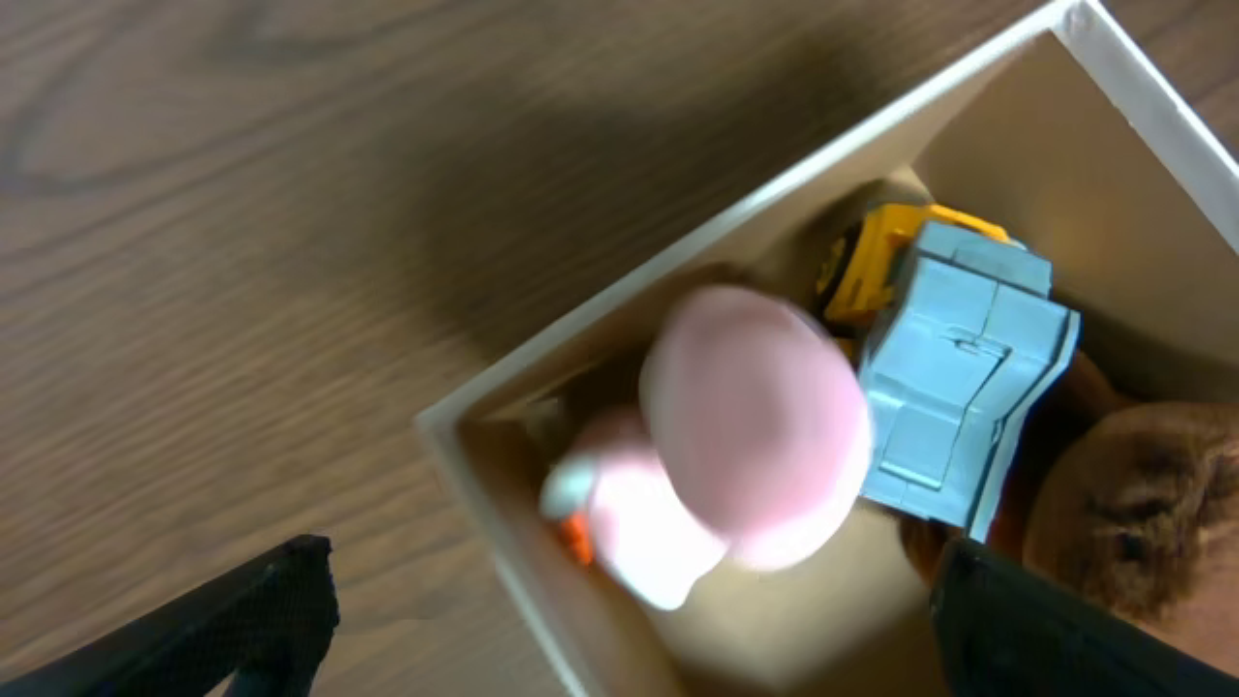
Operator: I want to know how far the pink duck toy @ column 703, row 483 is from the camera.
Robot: 14.3 cm
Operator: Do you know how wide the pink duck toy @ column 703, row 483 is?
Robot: 5.4 cm
